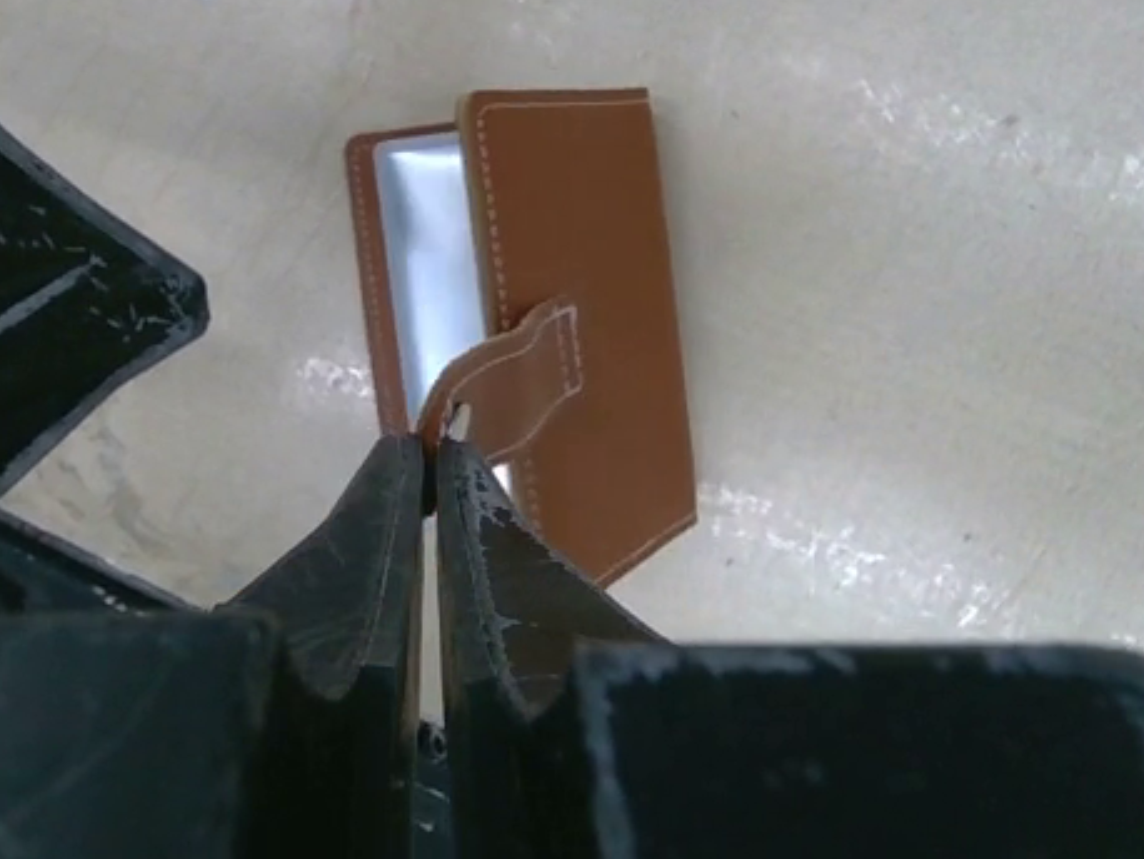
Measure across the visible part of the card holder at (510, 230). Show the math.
Physical span ≈ 7.8 cm
Opposite edges: (371, 356), (676, 321)
Span in pixels = √((676 - 371)² + (356 - 321)²) = 307 px
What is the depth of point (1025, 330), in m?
0.250
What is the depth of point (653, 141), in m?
0.263
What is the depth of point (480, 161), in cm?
20.8
